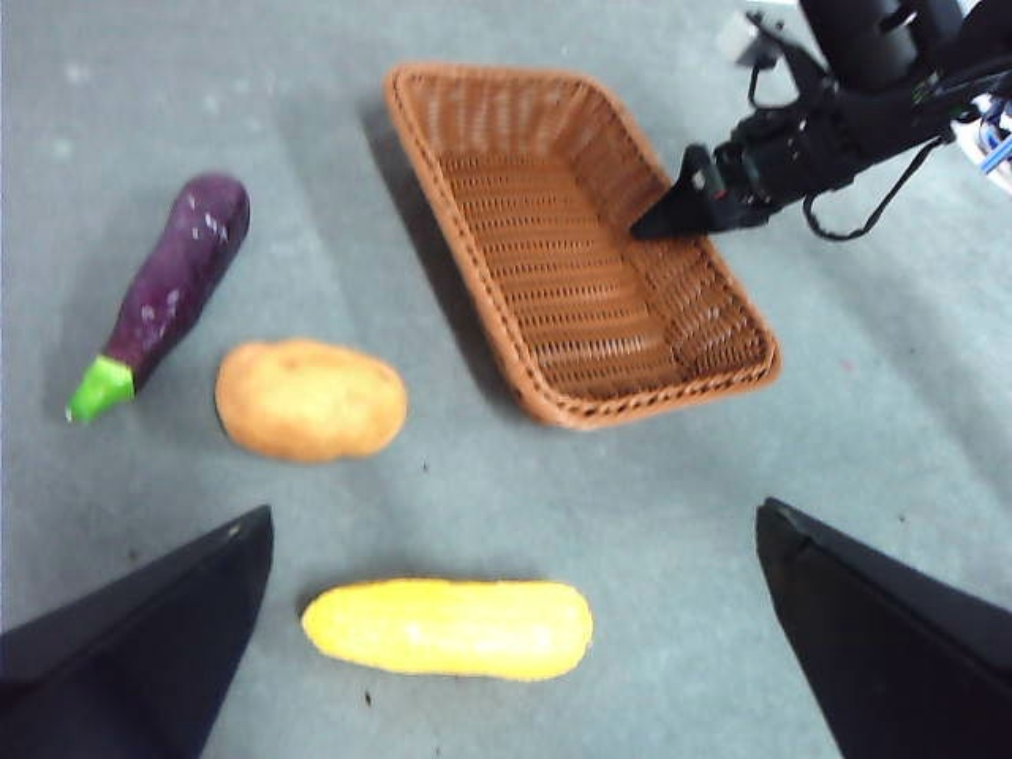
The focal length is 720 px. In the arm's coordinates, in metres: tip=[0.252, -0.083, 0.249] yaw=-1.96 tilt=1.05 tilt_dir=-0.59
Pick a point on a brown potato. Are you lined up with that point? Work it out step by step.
Brown potato: at (312, 400)
Where the gripper would land if lowered vertically: below the image
Gap right in the image ≈ -0.043 m
Gap up in the image ≈ 0.142 m
Image right, in the arm's axes = (cos(yaw), sin(yaw)) = (cos(-1.96), sin(-1.96)) = (-0.379, -0.925)
Image up, in the arm's axes = (-sin(yaw), cos(yaw)) = (0.925, -0.379)
Move = gap right × image right + gap up × image up = -0.043 × (-0.379, -0.925) + 0.142 × (0.925, -0.379) = (0.148, -0.014) m
Target = tip + move = (0.252, -0.083) + (0.148, -0.014) = (0.400, -0.097) m
Length of the move = √(0.148² + (-0.014)²) = 0.149 m
Lined up (within 0.02 m)? 0.149 ≥ 0.02, so no
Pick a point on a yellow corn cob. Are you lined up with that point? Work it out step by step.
Yellow corn cob: at (446, 628)
Where the gripper would land if lowered vertically: below the image
Gap right in the image ≈ 0.033 m
Gap up in the image ≈ 0.049 m
Image right, in the arm's axes = (cos(yaw), sin(yaw)) = (cos(-1.96), sin(-1.96)) = (-0.379, -0.925)
Image up, in the arm's axes = (-sin(yaw), cos(yaw)) = (0.925, -0.379)
Move = gap right × image right + gap up × image up = 0.033 × (-0.379, -0.925) + 0.049 × (0.925, -0.379) = (0.033, -0.049) m
Target = tip + move = (0.252, -0.083) + (0.033, -0.049) = (0.285, -0.132) m
Length of the move = √(0.033² + (-0.049)²) = 0.059 m
Lined up (within 0.02 m)? 0.059 ≥ 0.02, so no
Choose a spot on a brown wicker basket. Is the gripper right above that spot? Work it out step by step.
Brown wicker basket: at (657, 397)
Where the gripper would land if lowered vertically: below the image
Gap right in the image ≈ 0.141 m
Gap up in the image ≈ 0.182 m
Image right, in the arm's axes = (cos(yaw), sin(yaw)) = (cos(-1.96), sin(-1.96)) = (-0.379, -0.925)
Image up, in the arm's axes = (-sin(yaw), cos(yaw)) = (0.925, -0.379)
Move = gap right × image right + gap up × image up = 0.141 × (-0.379, -0.925) + 0.182 × (0.925, -0.379) = (0.115, -0.199) m
Target = tip + move = (0.252, -0.083) + (0.115, -0.199) = (0.367, -0.282) m
Length of the move = √(0.115² + (-0.199)²) = 0.230 m
Lined up (within 0.02 m)? 0.230 ≥ 0.02, so no
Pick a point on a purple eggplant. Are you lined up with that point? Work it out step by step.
Purple eggplant: at (176, 285)
Where the gripper would land if lowered vertically: below the image
Gap right in the image ≈ -0.120 m
Gap up in the image ≈ 0.207 m
Image right, in the arm's axes = (cos(yaw), sin(yaw)) = (cos(-1.96), sin(-1.96)) = (-0.379, -0.925)
Image up, in the arm's axes = (-sin(yaw), cos(yaw)) = (0.925, -0.379)
Move = gap right × image right + gap up × image up = -0.120 × (-0.379, -0.925) + 0.207 × (0.925, -0.379) = (0.237, 0.033) m
Target = tip + move = (0.252, -0.083) + (0.237, 0.033) = (0.489, -0.050) m
Length of the move = √(0.237² + 0.033²) = 0.239 m
Lined up (within 0.02 m)? 0.239 ≥ 0.02, so no
